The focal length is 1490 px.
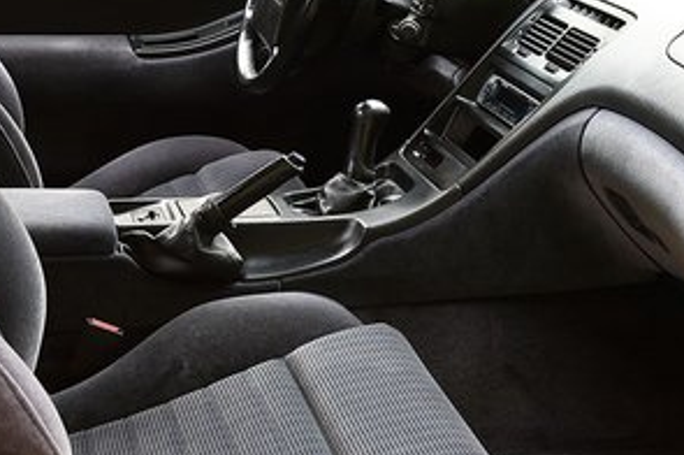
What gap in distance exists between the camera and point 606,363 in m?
2.80

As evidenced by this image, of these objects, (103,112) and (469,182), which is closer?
(469,182)

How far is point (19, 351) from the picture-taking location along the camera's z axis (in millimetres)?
2043

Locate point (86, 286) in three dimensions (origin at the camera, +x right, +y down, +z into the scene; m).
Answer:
(-0.44, 0.10, 2.55)

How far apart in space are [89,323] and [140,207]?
1.25ft

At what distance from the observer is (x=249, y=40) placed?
11.3 feet

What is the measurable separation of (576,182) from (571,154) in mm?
51

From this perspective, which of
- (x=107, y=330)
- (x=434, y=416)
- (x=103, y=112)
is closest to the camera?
(x=434, y=416)

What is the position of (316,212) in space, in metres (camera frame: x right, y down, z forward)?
(-0.05, -0.03, 3.00)

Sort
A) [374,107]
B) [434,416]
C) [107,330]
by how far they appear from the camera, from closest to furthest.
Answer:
1. [434,416]
2. [107,330]
3. [374,107]

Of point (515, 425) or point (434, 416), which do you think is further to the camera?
point (515, 425)

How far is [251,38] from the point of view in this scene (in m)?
3.45

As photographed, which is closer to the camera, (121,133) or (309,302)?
(309,302)

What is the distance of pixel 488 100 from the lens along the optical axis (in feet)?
9.80

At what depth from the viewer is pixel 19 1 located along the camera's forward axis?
4.05 metres

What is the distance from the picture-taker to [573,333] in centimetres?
280

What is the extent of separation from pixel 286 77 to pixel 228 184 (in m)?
0.27

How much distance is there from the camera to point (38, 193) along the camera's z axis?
102 inches

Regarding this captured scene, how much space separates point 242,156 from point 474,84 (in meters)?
0.60

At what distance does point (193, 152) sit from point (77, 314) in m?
0.98

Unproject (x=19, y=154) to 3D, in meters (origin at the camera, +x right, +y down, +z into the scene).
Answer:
(-0.62, -0.14, 2.83)

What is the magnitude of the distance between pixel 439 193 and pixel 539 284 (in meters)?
0.25

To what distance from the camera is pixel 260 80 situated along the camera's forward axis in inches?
128
